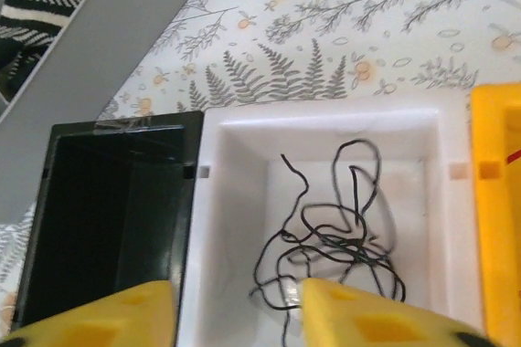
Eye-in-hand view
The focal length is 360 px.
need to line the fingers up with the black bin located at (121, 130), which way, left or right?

Left.

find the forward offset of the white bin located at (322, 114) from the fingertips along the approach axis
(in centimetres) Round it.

About 9cm.

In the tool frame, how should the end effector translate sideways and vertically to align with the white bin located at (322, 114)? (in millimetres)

Right 41mm / up 21mm.

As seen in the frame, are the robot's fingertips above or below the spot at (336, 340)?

Above.

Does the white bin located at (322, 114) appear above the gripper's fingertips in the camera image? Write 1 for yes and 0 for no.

1.

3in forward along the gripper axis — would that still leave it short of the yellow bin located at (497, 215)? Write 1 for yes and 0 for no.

0

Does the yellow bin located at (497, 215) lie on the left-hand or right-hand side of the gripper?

Right.

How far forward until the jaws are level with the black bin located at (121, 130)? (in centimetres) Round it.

About 13cm.

